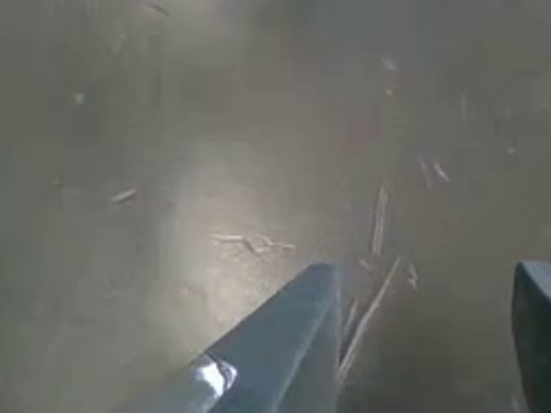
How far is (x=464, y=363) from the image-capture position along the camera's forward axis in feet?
0.562

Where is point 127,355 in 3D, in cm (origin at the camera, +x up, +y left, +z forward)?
(-3.7, 3.5, 18.5)

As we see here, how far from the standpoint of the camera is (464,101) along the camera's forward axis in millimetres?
188

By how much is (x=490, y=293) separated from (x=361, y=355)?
3.6 cm

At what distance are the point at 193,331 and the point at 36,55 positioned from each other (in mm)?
91

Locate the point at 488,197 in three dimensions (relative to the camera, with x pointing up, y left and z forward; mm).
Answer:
(2, -56, 180)

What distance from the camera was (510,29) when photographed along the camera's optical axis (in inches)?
7.60

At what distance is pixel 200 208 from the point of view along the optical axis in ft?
0.628

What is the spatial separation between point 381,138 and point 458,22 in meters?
0.042

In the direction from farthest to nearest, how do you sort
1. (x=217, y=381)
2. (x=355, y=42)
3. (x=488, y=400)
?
1. (x=355, y=42)
2. (x=488, y=400)
3. (x=217, y=381)

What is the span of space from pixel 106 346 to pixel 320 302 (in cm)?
11.1

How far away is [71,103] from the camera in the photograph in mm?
205

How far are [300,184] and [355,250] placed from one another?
0.075 ft

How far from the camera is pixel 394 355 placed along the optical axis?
0.174 metres

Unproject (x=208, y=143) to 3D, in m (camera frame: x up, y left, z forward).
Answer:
(0.017, 0.017, 0.196)

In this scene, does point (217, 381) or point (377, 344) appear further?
point (377, 344)

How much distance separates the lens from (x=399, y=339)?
17.5cm

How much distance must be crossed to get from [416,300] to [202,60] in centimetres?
8.9

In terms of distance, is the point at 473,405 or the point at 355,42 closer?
the point at 473,405

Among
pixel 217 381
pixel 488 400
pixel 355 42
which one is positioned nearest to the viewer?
pixel 217 381

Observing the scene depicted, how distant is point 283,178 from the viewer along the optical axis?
0.190 metres

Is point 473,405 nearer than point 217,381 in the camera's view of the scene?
No

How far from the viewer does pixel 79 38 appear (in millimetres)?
210
